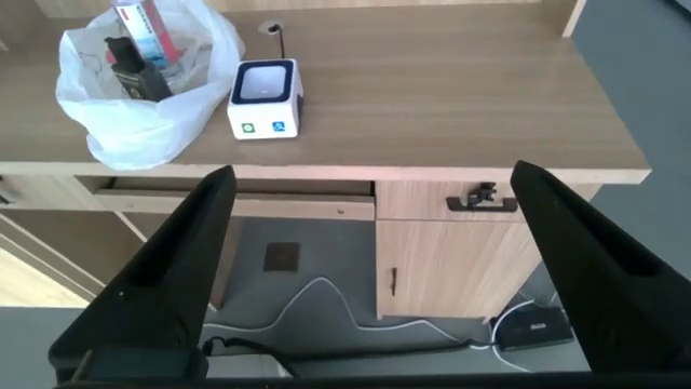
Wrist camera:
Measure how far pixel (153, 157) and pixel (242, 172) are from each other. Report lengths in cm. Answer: About 12.4 cm.
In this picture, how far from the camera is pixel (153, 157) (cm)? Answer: About 47.6 cm.
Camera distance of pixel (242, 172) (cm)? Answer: About 47.2 cm.
